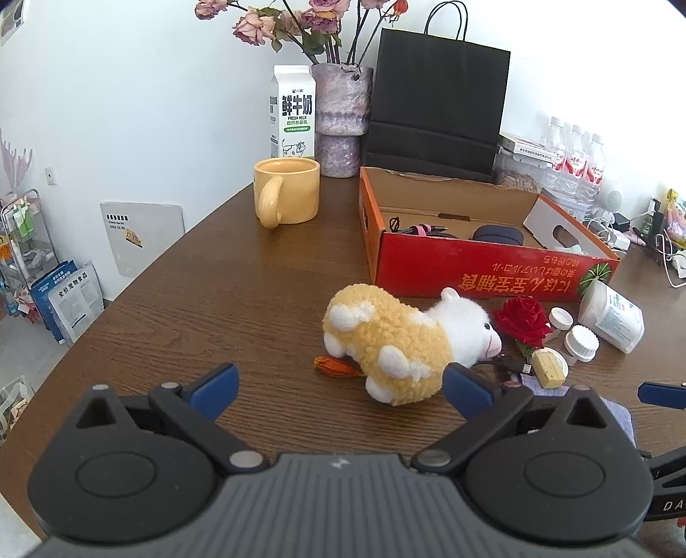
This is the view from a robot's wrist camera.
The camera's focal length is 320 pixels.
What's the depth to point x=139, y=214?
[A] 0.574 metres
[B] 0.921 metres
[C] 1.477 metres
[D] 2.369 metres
[B]
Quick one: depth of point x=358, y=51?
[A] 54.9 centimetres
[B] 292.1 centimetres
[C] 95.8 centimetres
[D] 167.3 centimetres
[A]
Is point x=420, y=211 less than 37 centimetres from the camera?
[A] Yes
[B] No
[B]
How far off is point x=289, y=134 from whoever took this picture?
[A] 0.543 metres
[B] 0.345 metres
[A]
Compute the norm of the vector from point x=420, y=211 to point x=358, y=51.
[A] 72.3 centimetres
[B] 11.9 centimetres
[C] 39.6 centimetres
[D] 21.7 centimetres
[C]
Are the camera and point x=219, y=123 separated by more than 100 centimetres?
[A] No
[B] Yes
[A]
